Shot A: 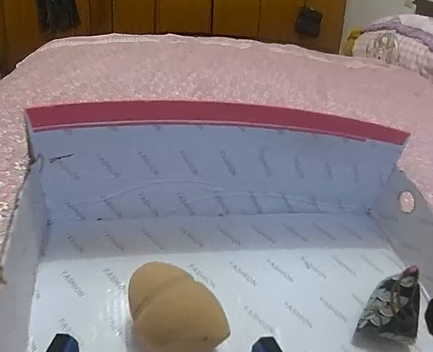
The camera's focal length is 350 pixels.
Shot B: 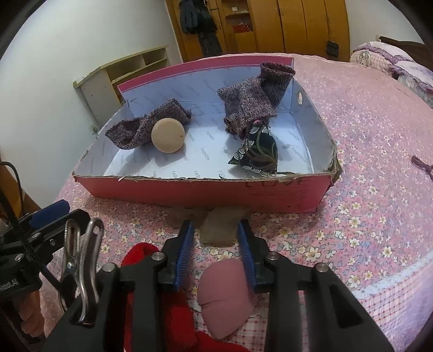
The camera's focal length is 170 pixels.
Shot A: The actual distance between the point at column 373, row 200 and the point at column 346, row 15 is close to 3094 mm.
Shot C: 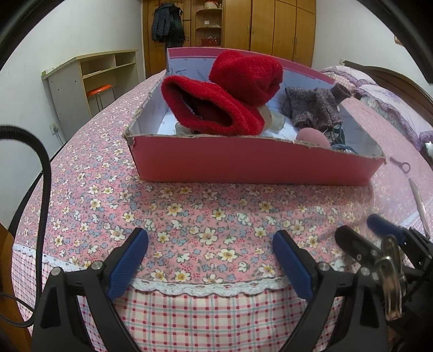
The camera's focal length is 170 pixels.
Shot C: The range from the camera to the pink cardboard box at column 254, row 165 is 123 mm.
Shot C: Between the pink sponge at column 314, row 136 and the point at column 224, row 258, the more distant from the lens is the pink sponge at column 314, row 136.
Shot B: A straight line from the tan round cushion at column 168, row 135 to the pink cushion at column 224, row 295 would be 167 mm long.
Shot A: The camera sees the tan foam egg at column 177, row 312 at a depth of 146 mm.
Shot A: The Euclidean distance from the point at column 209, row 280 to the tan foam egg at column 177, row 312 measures 65 mm.
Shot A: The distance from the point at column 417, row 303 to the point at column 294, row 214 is 125 mm.
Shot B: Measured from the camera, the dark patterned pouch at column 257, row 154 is 141 mm away.
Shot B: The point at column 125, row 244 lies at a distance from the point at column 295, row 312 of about 154 mm.
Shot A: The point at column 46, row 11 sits 2621 mm from the camera.
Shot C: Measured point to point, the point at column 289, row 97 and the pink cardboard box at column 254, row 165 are 161 mm apart.
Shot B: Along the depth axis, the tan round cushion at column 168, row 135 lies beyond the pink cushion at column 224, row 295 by 102 mm.
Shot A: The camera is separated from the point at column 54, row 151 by 200 mm.
